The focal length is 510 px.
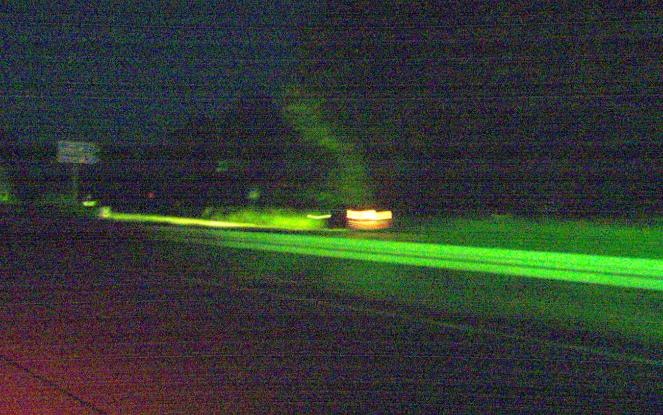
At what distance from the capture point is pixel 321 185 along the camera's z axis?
40.5 m

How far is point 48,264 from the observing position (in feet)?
33.9

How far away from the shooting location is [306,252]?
8.92 meters

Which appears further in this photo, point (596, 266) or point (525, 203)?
point (525, 203)

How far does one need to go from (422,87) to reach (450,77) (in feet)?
4.61

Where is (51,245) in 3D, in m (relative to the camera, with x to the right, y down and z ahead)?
(-7.73, 1.02, 13.70)

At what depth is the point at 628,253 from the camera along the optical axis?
559 cm

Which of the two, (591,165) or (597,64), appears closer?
(597,64)

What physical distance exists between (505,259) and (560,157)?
67.1 ft

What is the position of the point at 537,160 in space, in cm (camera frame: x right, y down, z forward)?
(989, -223, 2502)

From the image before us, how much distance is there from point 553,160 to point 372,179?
11.3 meters

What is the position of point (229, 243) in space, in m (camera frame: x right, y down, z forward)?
(-1.95, 0.66, 9.66)

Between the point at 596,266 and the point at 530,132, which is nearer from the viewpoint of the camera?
the point at 596,266

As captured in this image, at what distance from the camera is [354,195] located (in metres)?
35.9

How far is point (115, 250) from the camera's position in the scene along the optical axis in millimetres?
11634

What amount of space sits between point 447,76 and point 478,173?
19.8ft

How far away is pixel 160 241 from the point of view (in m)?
11.6

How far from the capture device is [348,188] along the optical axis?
121 ft

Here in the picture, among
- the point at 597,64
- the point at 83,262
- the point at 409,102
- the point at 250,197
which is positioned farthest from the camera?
the point at 250,197

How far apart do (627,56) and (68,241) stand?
20967 millimetres

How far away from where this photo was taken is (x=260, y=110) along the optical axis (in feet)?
228

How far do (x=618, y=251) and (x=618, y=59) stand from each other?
697 inches

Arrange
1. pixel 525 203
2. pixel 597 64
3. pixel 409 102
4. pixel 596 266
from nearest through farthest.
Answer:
pixel 596 266 → pixel 597 64 → pixel 409 102 → pixel 525 203
